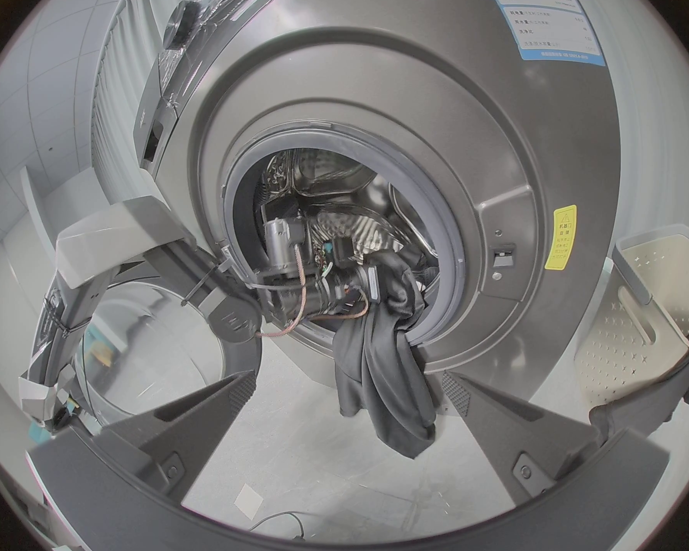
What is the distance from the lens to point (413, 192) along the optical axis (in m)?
0.140

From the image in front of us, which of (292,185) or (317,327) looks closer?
(317,327)

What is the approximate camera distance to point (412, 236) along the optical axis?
1.541 ft

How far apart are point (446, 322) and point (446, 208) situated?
13.3cm

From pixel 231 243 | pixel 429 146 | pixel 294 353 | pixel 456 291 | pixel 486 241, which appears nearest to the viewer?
pixel 429 146

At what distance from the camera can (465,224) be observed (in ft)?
0.462

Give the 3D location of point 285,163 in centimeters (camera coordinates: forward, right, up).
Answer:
(48.4, -15.8, 30.1)

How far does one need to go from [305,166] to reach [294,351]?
48.9 cm

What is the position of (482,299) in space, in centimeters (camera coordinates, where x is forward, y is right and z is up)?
(17.3, 13.5, -2.3)

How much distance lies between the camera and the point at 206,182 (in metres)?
0.230

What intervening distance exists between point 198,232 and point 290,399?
0.605m

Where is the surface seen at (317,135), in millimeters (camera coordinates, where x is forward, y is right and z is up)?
(138, -22, 111)

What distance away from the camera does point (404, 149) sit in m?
0.125

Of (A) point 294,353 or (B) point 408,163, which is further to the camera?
(A) point 294,353

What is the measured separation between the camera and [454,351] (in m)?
0.237

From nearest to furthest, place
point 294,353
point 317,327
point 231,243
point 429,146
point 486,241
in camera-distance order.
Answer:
point 429,146 < point 486,241 < point 231,243 < point 317,327 < point 294,353

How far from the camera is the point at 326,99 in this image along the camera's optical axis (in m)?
0.120

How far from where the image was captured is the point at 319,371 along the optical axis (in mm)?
518

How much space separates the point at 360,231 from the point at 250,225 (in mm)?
301

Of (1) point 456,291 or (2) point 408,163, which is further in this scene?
(1) point 456,291

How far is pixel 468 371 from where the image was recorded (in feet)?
0.814

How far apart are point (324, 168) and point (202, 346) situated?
1.572 feet

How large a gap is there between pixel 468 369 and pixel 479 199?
0.796ft
